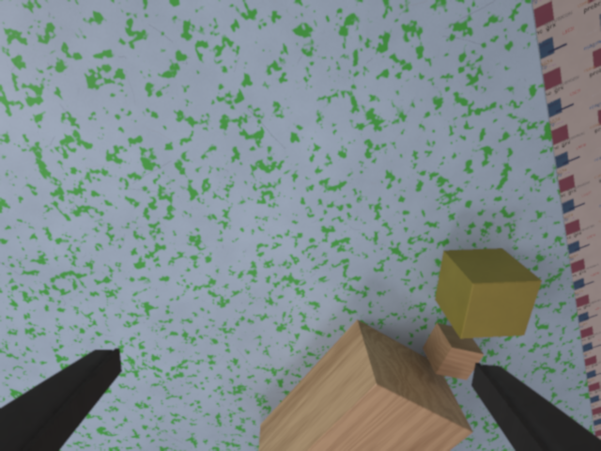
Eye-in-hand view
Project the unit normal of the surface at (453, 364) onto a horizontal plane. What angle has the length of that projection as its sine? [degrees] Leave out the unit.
0
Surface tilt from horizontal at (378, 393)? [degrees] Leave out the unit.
0
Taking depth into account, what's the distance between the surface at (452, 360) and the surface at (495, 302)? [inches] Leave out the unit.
2.7
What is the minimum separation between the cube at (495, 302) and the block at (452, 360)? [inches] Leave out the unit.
0.9
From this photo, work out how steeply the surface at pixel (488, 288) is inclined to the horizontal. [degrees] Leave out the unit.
1
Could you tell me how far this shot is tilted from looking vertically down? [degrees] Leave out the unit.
25
